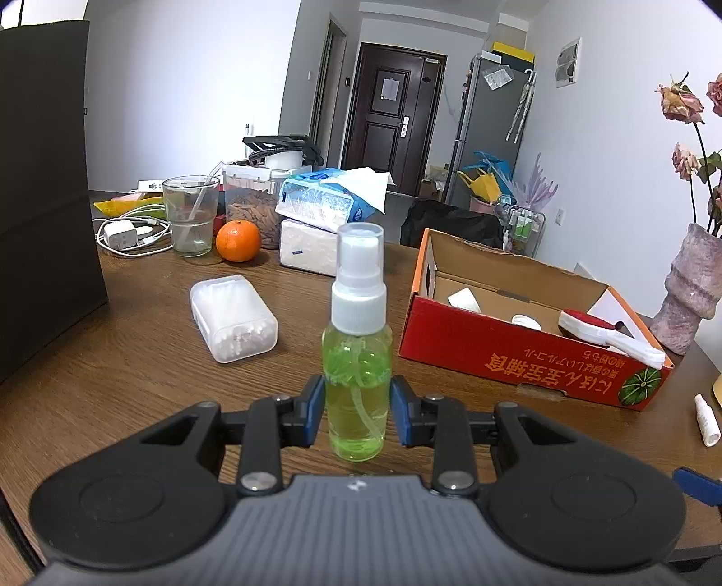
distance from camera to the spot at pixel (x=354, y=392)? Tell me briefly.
That's 137 millimetres.
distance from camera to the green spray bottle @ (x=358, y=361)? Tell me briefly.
That's 131 millimetres.
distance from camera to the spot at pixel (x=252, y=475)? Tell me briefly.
That's 61 millimetres.
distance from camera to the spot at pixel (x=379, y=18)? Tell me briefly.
That's 3369 millimetres.
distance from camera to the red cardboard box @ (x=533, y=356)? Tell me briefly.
That's 291 millimetres.
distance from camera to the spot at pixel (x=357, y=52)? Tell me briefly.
That's 3722 millimetres.
